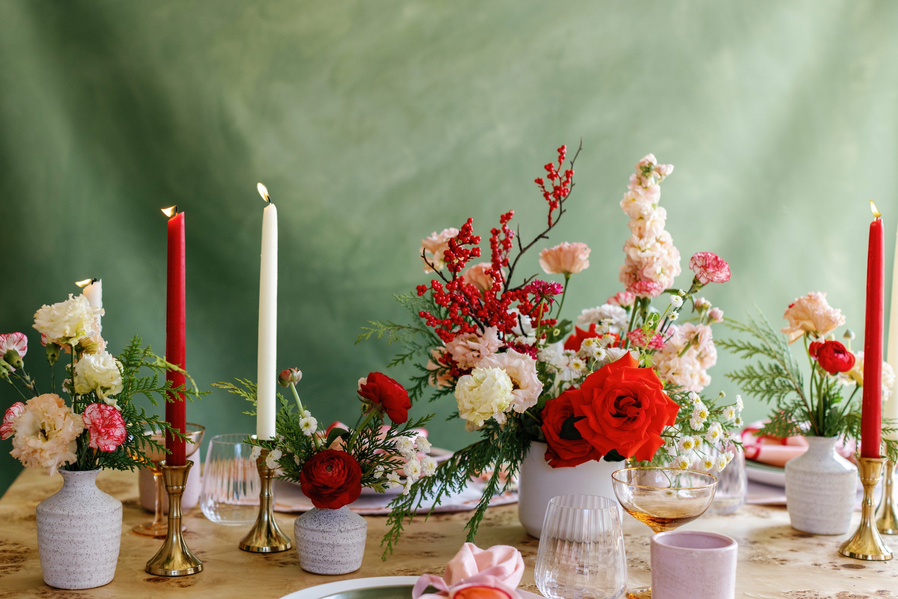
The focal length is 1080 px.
range to the speckled ceramic vase seen at x=79, y=533 (centimetres)	97
the speckled ceramic vase seen at x=79, y=533 actual length (centimetres)	11
width across the bouquet of flowers seen at x=557, y=365 (centimetres)	35
the speckled ceramic vase seen at x=79, y=533 measured width (centimetres)	8
